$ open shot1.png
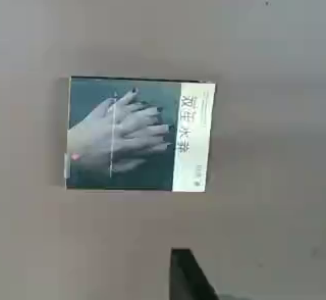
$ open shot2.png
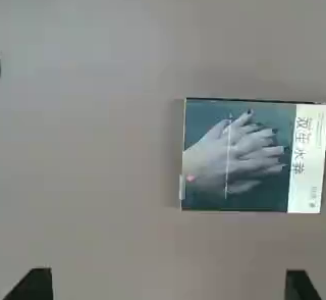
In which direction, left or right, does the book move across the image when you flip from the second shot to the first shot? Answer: left
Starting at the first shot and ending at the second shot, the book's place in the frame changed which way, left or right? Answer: right
